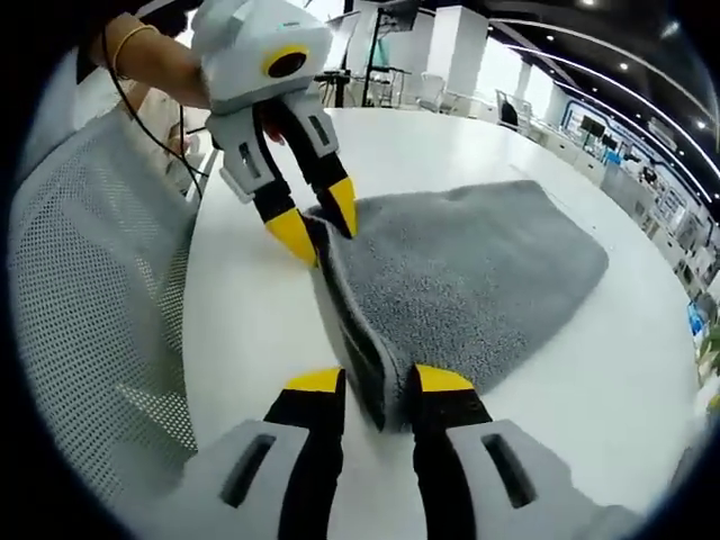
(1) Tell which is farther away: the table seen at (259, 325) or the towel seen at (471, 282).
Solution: The towel
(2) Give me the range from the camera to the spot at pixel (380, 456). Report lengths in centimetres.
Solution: 8.8 cm
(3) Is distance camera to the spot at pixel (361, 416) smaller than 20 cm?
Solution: Yes
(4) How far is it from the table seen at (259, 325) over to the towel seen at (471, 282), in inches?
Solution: 5.8 in
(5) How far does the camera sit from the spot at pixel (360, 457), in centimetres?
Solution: 8.7 cm
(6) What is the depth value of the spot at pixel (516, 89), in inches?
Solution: 146.3 in
